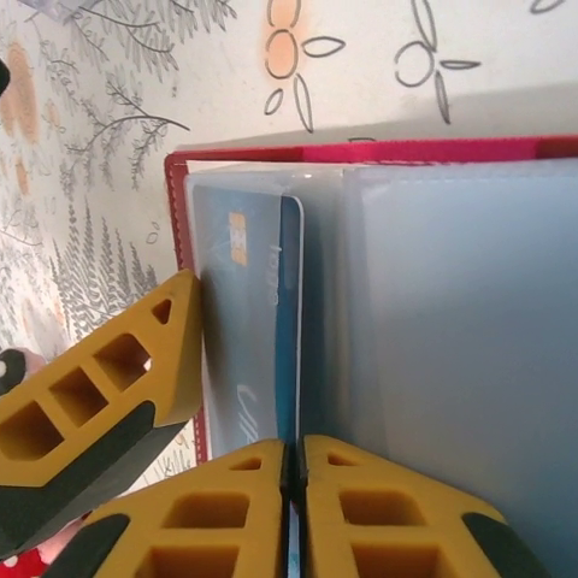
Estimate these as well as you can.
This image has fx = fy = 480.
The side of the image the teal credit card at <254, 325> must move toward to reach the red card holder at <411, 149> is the right.
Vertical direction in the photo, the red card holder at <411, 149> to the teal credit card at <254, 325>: down.
